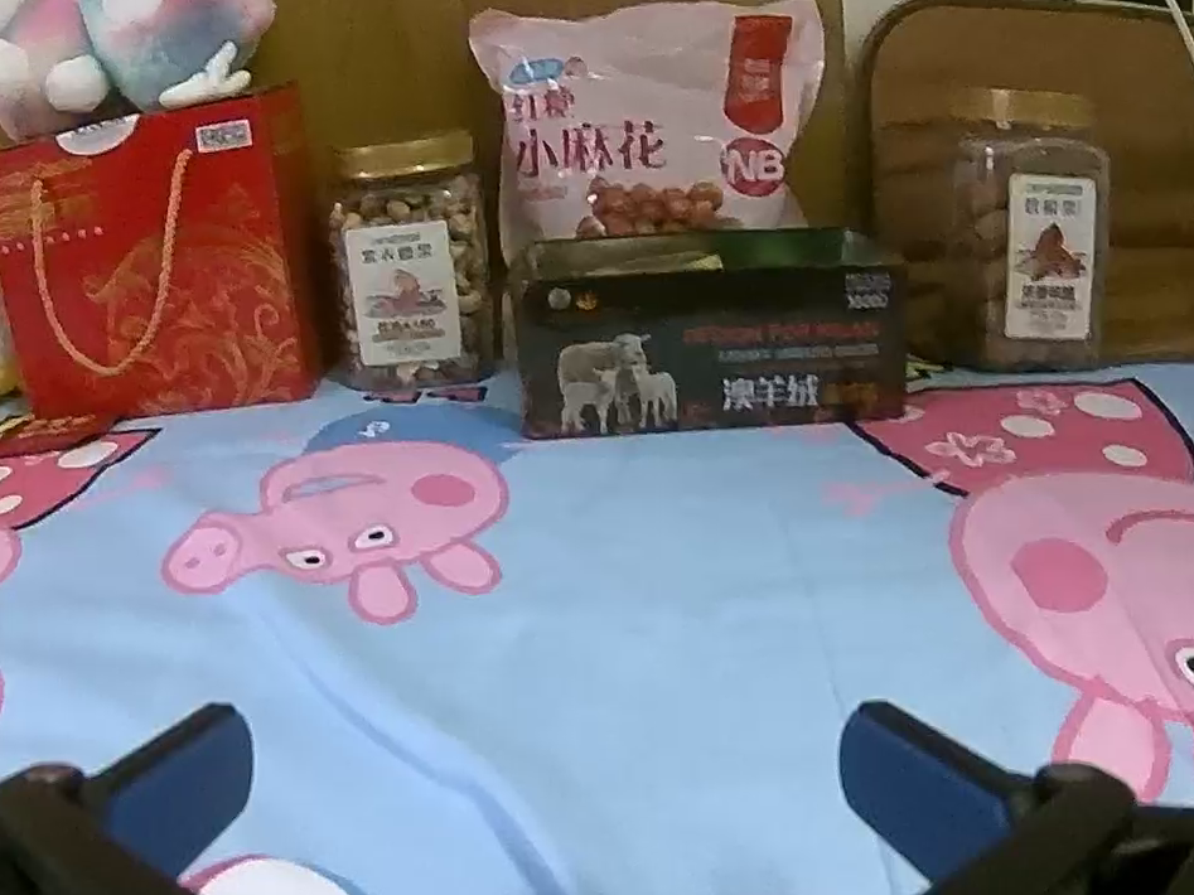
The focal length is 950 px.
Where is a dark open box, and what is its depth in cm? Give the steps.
Pixel: (712, 347)
Edge pixels: (515, 342), (901, 320)
Size in pixels = √((901 − 515)² + (342 − 320)²) = 387 px
Physical size ≈ 19.7 cm
Distance = focal length × physical size / size in pixels = 950 × 19.7 / 387 = 48.4 cm
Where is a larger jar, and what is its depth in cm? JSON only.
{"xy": [1002, 233], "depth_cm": 49.0}
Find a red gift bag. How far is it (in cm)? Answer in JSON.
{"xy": [151, 259], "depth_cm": 53.3}
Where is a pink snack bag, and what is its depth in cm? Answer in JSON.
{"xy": [649, 126], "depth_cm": 56.5}
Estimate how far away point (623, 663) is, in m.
0.32
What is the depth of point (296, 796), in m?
0.27
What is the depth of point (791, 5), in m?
0.58
